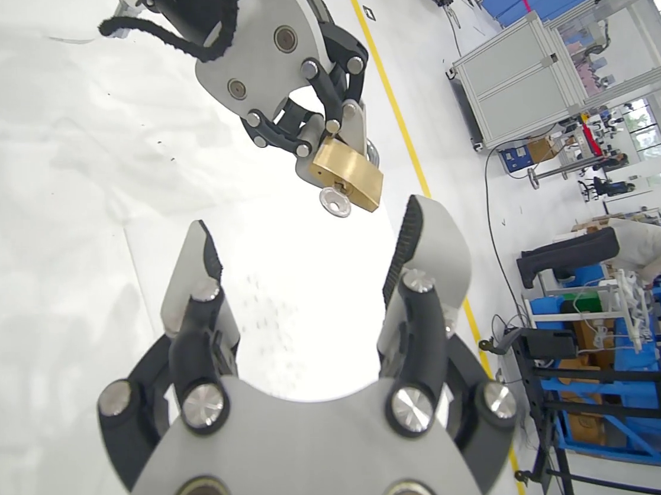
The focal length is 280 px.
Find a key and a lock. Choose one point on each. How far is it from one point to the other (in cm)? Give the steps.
Key: pixel (335, 200), depth ≈ 15.5 cm
Lock: pixel (348, 172), depth ≈ 15.7 cm
Offset across the image ≈ 1.7 cm
Depth offset = 15.7 - 15.5 = 0.2 cm
Straight-line distance = √(offset across the image² + depth offset²) = √(1.7² + 0.2²) = 1.7 cm
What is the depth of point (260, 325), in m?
0.324
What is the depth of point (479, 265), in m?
2.246
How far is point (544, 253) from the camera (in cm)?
256.5
